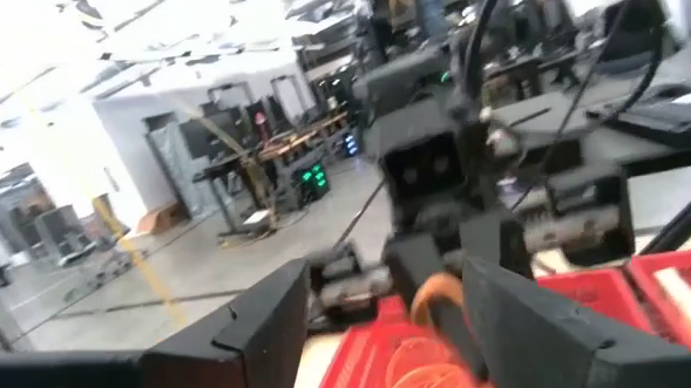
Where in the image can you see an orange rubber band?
(435, 304)

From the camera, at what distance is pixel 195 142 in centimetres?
442.2

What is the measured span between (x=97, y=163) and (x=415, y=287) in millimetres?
6795

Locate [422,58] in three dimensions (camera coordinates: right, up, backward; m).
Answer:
(0.051, 0.090, -0.252)

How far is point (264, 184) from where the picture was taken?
4863 mm

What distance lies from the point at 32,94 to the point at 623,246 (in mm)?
6440

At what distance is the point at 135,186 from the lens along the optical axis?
606.2cm

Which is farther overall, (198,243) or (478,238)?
(198,243)

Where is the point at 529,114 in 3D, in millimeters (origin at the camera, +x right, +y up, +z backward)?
(565, 245, -1156)

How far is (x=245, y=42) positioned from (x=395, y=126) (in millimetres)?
6154

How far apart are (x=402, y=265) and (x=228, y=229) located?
5060 millimetres

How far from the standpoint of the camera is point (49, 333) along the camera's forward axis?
12.462ft

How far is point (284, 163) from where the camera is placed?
5175 mm

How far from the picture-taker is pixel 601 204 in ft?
0.656

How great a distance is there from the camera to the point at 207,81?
18.807 ft

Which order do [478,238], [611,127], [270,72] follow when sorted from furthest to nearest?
[270,72]
[611,127]
[478,238]

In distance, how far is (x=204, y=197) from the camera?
5942mm

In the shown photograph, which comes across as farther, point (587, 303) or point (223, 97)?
point (223, 97)
